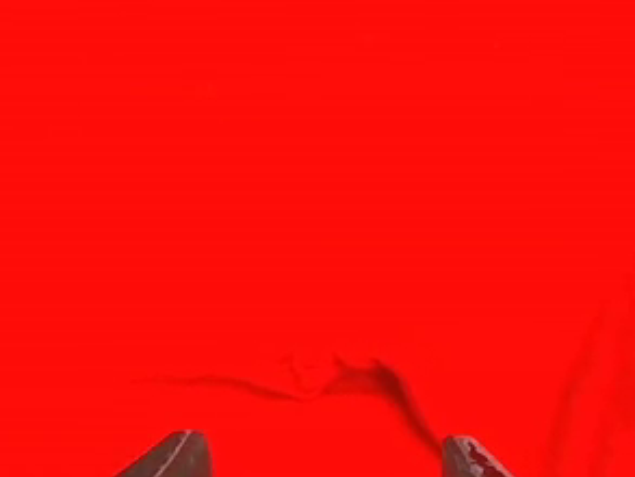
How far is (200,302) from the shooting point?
0.749ft

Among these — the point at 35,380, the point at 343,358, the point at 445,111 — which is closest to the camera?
the point at 35,380

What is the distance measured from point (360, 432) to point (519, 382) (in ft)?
0.17

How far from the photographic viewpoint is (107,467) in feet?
0.71

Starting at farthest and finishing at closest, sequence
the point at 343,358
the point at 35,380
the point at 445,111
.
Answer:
1. the point at 445,111
2. the point at 343,358
3. the point at 35,380

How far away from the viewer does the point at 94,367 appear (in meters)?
0.22

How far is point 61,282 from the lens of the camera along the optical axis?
22.0cm

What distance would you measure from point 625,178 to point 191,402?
152 mm

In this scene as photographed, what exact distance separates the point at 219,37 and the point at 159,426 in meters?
0.11

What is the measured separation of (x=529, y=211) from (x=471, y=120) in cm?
3.3

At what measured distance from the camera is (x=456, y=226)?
0.25 metres

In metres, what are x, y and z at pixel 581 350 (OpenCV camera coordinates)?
(0.081, 0.034, 0.252)

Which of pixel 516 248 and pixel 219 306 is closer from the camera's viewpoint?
pixel 219 306

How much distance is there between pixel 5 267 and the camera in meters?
0.22

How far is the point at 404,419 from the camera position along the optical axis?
9.32 inches

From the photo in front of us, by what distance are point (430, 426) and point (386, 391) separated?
0.02 m

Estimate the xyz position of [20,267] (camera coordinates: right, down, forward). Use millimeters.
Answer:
(-75, 8, 218)

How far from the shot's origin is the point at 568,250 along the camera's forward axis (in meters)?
0.26

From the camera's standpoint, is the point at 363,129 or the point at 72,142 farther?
the point at 363,129

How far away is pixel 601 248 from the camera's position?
0.26 m

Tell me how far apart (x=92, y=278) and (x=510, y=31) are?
0.15 metres

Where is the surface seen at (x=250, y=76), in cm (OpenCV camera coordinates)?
(-1.8, -4.5, 24.4)

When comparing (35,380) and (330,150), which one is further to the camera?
(330,150)
